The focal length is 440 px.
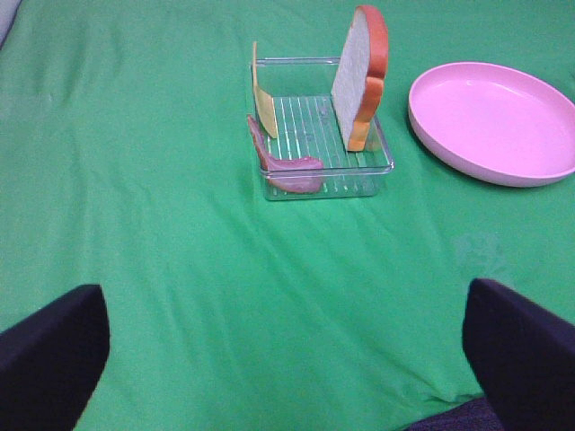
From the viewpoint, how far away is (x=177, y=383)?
338mm

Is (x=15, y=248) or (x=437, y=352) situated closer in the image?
(x=437, y=352)

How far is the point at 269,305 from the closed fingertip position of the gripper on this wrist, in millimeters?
270

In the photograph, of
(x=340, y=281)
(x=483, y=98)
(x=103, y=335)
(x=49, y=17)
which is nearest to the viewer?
(x=103, y=335)

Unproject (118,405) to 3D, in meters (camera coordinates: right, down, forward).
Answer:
(-0.122, 0.153, 0.326)

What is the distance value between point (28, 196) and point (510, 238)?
1.576 ft

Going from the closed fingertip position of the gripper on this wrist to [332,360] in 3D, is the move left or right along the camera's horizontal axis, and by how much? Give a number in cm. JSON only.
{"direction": "right", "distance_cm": 3.8}

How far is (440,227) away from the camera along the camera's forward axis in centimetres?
44.8

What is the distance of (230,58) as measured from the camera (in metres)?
0.615

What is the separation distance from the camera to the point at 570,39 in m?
0.702

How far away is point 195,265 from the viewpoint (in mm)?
404

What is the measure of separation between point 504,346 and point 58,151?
0.491 metres

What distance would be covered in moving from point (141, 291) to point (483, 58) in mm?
567

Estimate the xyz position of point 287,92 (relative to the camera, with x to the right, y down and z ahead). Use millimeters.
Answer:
(1, -133, 571)

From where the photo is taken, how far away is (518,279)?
41.4cm

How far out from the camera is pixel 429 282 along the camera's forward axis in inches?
16.01

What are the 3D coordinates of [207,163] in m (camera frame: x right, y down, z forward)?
(-0.086, -0.035, 0.487)

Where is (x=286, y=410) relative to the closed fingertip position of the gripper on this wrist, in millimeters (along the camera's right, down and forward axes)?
(0, 127, 209)

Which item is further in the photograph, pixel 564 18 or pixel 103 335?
pixel 564 18

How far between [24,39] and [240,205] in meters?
0.420

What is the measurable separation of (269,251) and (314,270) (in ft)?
0.150

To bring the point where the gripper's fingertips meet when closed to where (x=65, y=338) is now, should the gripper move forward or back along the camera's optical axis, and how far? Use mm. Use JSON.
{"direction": "back", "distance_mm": 23}

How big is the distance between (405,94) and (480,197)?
0.592ft

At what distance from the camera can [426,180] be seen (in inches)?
19.23

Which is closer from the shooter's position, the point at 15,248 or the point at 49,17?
the point at 15,248

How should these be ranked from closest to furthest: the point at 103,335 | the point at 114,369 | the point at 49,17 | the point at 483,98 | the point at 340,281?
the point at 103,335 < the point at 114,369 < the point at 340,281 < the point at 483,98 < the point at 49,17

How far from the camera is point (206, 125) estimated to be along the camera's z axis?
0.527 metres
